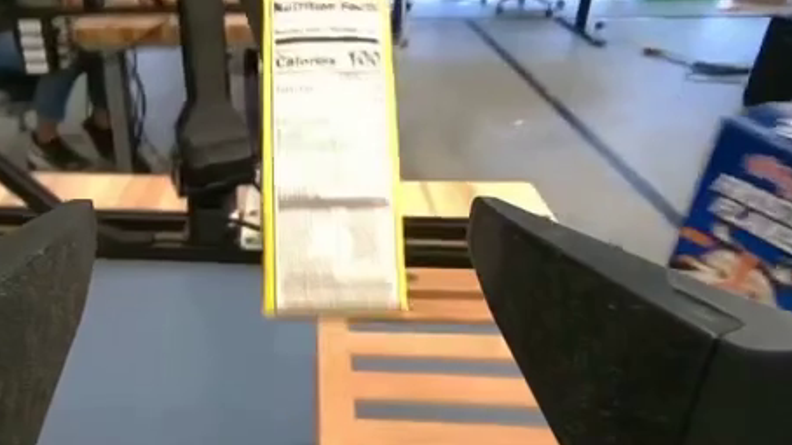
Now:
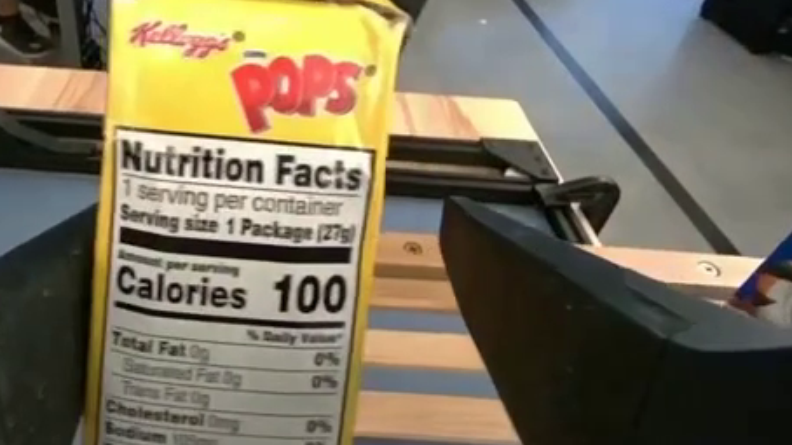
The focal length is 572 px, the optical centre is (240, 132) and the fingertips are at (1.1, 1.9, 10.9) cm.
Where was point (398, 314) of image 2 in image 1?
[434, 326]
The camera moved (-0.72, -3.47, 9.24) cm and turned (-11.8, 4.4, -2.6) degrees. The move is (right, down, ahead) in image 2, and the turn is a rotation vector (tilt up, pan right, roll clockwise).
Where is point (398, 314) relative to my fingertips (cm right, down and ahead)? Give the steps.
Same point in image 1: (434, 326)
Lens distortion: small
Without the rotation = (434, 326) rotated by (11.8, -4.4, 2.6) degrees = (373, 206)
Parallax in y = 206 - 314 = -108 px
Pixels from centre = 206 - 132 = 74 px
Depth = (focal length × move down - pixels from centre × move ahead) / parallax = (572 × (-3.47) - 74 × 9.24) / (-108) = (-1984.84 - 683.76) / (-108) = -2668.6 / (-108) = 24.7 cm
Right of the camera = (x - centre x) × depth / focal length = (398 - 240) × 24.7 / 572 = 6.8 cm
Down from the camera = (y - centre y) × depth / focal length = (314 - 132) × 24.7 / 572 = 7.9 cm
Offset = (right, down, depth) - fingertips = (6.8, 7.9, 24.7) - (1.1, 1.9, 10.9) = (5.7, 6.0, 13.8) cm
Would closing now pinch that exact spot? no
